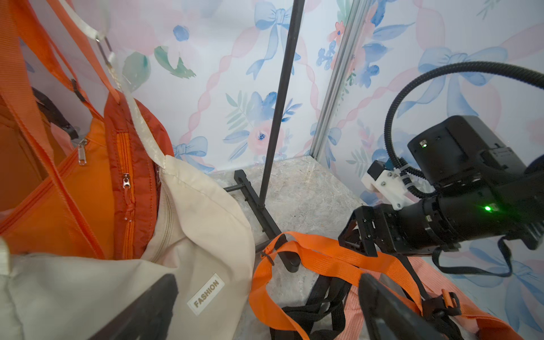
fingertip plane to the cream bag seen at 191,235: 17.9 cm
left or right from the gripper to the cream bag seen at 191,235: left
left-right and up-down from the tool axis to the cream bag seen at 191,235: 12.8 cm left and 14.4 cm down
